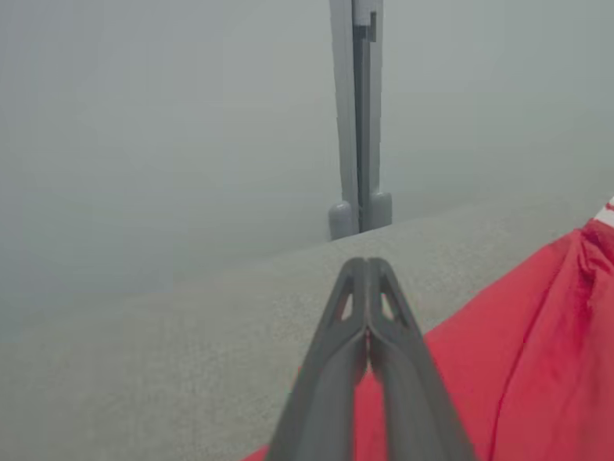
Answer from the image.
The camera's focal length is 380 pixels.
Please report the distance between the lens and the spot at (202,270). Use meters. roughly 0.594 meters
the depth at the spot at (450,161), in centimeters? roughly 65.2 centimeters
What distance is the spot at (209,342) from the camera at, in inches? roughly 9.5 inches
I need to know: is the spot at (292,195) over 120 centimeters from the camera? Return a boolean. false
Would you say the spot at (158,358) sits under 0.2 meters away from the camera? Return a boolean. false
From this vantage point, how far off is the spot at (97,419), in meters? roughly 0.205 meters
